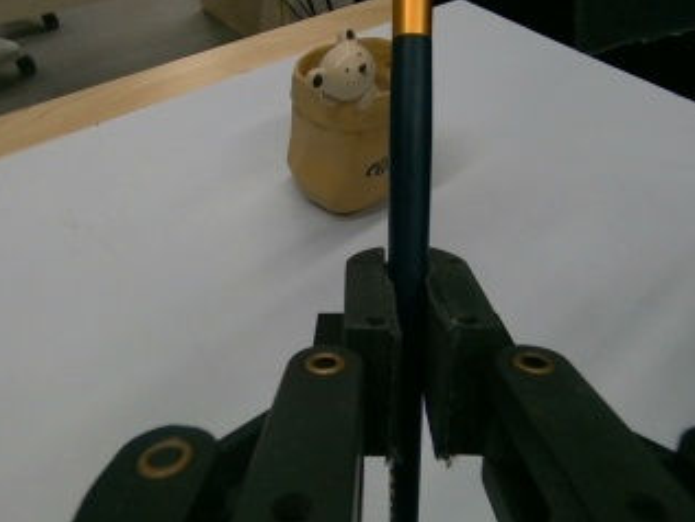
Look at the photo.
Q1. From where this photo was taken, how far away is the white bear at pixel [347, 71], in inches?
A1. roughly 8.7 in

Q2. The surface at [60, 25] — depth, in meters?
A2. roughly 1.811 m

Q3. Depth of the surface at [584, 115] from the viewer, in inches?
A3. roughly 14.6 in

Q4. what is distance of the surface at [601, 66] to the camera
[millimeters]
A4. roughly 422 mm

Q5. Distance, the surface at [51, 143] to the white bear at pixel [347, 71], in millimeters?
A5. roughly 242 mm

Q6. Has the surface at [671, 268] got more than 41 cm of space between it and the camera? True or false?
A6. false

